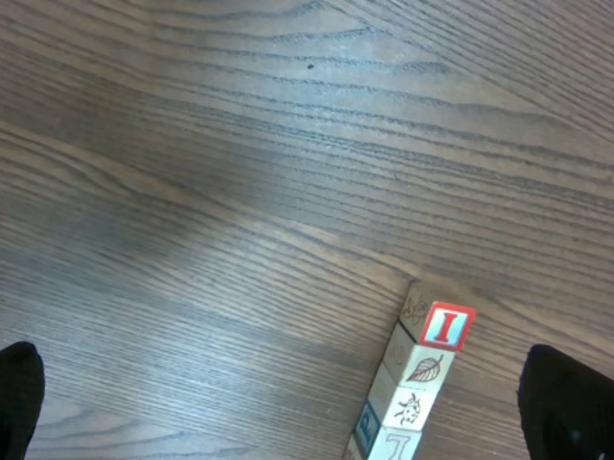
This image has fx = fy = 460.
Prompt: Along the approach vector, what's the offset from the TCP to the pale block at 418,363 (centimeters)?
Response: Only counting the approach direction, the pale block at 418,363 is forward of the fingertip plane by 14.0 cm.

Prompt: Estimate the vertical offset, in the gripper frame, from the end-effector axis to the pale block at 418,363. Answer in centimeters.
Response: In the gripper's frame, the vertical correction needed to align with the pale block at 418,363 is 13.8 cm down.

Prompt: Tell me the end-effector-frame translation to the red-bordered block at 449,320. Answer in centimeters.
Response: The TCP reaches the red-bordered block at 449,320 after a tool-frame translation of 10.6 cm right, 11.0 cm down and 14.7 cm forward.

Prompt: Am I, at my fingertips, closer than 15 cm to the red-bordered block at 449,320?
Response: No

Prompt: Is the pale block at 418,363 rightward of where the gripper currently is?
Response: Yes

